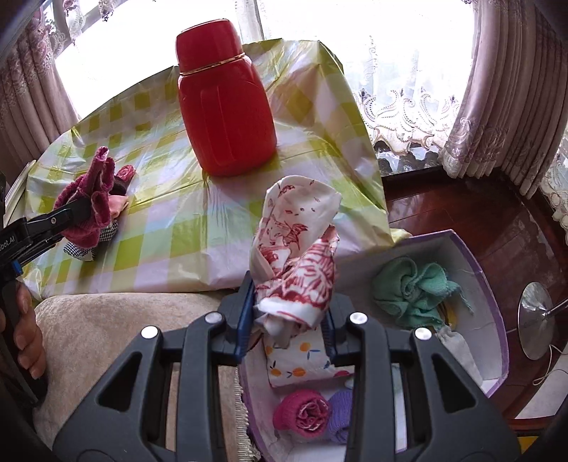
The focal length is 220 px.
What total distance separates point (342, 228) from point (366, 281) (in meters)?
0.127

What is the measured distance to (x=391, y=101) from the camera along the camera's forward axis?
2.654ft

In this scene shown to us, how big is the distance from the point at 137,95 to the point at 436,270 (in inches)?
34.52

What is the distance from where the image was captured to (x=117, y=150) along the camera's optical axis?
0.495 meters

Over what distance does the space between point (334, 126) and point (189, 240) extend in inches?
10.25

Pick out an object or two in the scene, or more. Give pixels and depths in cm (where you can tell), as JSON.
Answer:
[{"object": "green cloth", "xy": [408, 288], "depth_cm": 26.1}, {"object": "beige cushion", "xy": [124, 331], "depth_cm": 14.1}, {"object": "rolled pink sock", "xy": [304, 414]}, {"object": "purple-edged box", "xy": [489, 296]}]

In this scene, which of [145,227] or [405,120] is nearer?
[145,227]

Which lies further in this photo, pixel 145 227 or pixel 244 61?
pixel 145 227

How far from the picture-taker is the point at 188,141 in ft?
1.431

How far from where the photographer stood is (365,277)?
0.305 metres

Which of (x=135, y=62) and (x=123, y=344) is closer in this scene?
(x=123, y=344)

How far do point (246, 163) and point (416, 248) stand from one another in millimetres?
270

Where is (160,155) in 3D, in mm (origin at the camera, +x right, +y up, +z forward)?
(-292, 151, 427)

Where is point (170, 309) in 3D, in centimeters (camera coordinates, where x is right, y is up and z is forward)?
(-11.7, -8.8, 18.4)

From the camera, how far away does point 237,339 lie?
0.071m

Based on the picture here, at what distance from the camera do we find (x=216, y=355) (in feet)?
0.217

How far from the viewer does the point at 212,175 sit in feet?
1.083

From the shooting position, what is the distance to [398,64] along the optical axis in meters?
0.641
